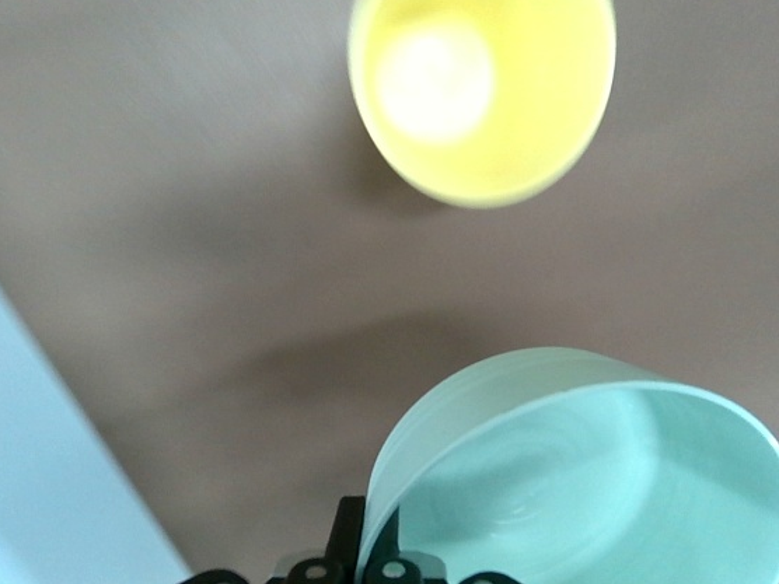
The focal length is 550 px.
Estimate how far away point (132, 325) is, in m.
0.245
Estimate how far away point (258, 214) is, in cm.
23.4
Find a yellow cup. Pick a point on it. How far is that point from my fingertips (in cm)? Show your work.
Where the fingertips would meet: at (368, 527), depth ≈ 16.4 cm
Yellow cup: at (484, 77), depth ≈ 22.1 cm
Forward = object depth − fingertip depth = 22.1 − 16.4 = 5.7 cm
Right of the fingertips ≈ 4.4 cm
Down from the fingertips ≈ -16.2 cm
Straight-line distance = √(forward² + right² + down²) = √(5.7² + 4.4² + (-16.2)²) = 17.7 cm
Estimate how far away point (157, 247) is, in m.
0.233
